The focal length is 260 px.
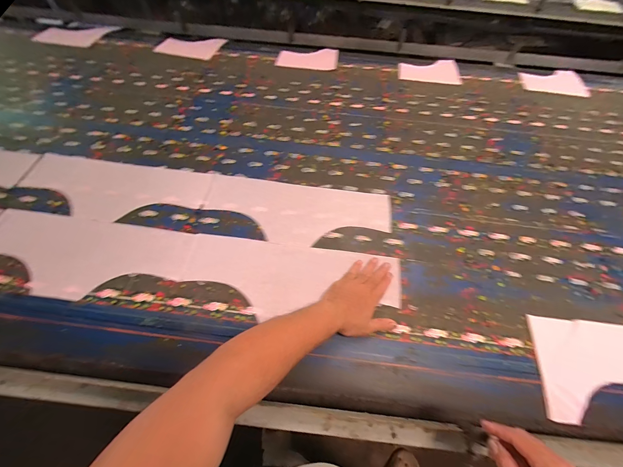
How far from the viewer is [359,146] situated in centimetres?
81.3

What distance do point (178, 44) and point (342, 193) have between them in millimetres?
1025

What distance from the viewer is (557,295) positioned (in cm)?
60.2

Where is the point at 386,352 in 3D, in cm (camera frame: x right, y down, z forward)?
(14.8, 23.3, 52.0)

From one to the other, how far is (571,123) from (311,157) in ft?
3.104

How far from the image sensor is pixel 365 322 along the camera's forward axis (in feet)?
1.667

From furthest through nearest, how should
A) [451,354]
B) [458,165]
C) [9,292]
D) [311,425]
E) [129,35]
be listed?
[129,35] → [458,165] → [9,292] → [451,354] → [311,425]

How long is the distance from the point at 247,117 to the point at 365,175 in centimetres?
44.8

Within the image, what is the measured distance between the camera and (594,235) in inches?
27.24

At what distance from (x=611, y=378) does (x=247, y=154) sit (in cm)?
96.1

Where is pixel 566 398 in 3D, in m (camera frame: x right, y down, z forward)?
(0.475, 0.307, 0.495)

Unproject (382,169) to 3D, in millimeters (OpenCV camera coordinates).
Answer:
(207, -188, 773)

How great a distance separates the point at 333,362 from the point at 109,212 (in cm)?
87.2

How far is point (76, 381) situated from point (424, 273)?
0.727m

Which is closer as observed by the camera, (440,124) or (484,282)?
(484,282)

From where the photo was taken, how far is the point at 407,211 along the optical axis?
69.1 cm

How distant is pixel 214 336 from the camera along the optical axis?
20.70 inches

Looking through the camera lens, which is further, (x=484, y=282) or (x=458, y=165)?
(x=458, y=165)

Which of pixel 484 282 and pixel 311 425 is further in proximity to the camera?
pixel 484 282

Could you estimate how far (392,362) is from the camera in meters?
0.513

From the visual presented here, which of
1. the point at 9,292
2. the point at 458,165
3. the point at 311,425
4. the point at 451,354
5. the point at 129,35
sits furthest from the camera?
the point at 129,35

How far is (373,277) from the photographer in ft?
1.898

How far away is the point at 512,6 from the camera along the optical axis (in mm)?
1538
